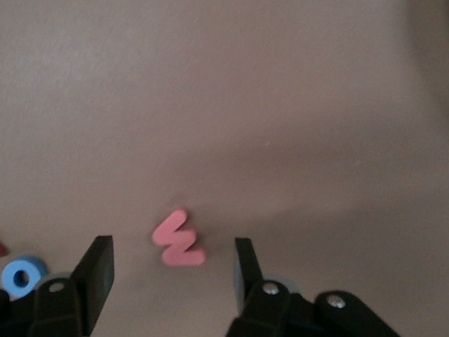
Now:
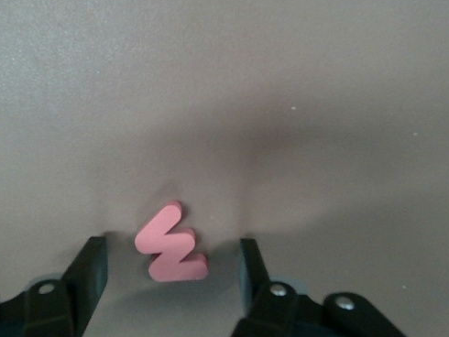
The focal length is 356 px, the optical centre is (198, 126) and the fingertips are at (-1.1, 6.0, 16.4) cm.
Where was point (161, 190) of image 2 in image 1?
[172, 199]
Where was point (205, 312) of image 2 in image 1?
[204, 290]
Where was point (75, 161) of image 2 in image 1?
[112, 178]
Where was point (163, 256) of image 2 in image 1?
[172, 247]
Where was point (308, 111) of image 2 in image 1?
[278, 145]
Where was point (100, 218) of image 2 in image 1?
[129, 218]
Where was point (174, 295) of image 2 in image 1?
[180, 276]
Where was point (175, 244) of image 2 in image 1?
[181, 238]
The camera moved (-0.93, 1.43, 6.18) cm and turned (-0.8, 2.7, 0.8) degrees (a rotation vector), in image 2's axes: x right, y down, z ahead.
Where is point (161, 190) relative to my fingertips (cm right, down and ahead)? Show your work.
Same point in image 1: (172, 199)
Lens distortion: small
Without the rotation = (172, 199) rotated by (0.8, -2.7, -0.8) degrees = (156, 195)
Disparity in x = 156 - 161 = -5 px, too small to triangulate
Depth by eye ≈ 15.7 cm
Right of the camera = (x - centre x) * depth / focal length = (161 - 198) * 15.7 / 356 = -1.6 cm
Down from the camera = (y - centre y) * depth / focal length = (190 - 126) * 15.7 / 356 = 2.8 cm
Offset = (right, down, depth) - fingertips = (-1.6, 2.8, 15.7) - (-1.1, 6.0, 16.4) = (-0.5, -3.2, -0.7) cm
Between the fingers? no
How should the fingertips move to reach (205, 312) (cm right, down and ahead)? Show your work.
Same point in image 1: (204, 290)
Lens distortion: small
Without the rotation = (204, 290) rotated by (0.8, -2.7, -0.8) degrees = (189, 284)
Disparity in y = 284 - 312 = -28 px
Pixels from centre = 284 - 126 = 158 px
Depth = (focal length * move down - pixels from centre * move ahead) / disparity = (356 * 1.43 - 158 * 6.18) / (-28) = (509.08 - 976.44) / (-28) = -467.36 / (-28) = 16.7 cm
Right of the camera = (x - centre x) * depth / focal length = (205 - 198) * 16.7 / 356 = 0.3 cm
Down from the camera = (y - centre y) * depth / focal length = (312 - 126) * 16.7 / 356 = 8.7 cm
Offset = (right, down, depth) - fingertips = (0.3, 8.7, 16.7) - (-1.1, 6.0, 16.4) = (1.4, 2.7, 0.3) cm
Between the fingers? no
